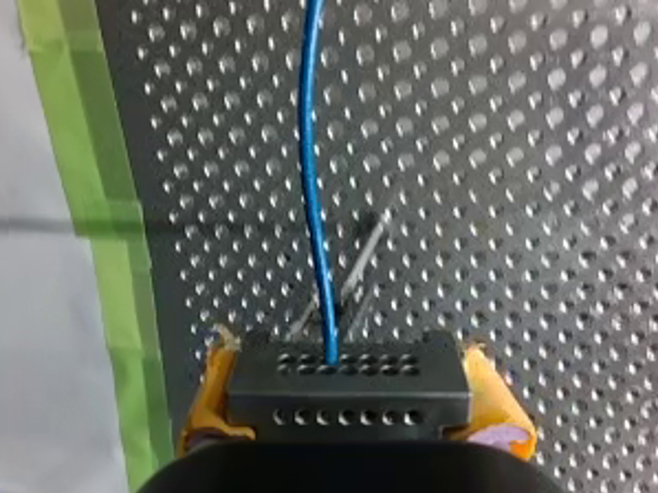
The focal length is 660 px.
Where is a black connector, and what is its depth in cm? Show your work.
Location: (351, 379)
Edges: (229, 390), (464, 384)
Size in pixels = sqrt((464 - 229)**2 + (390 - 384)**2) = 235 px
True size ~ 4.1 cm
Depth = focal length * true size / size in pixels = 660 * 4.1 / 235 = 11.5 cm
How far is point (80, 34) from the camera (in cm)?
38.9
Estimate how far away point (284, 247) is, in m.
0.413
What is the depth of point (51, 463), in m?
0.535
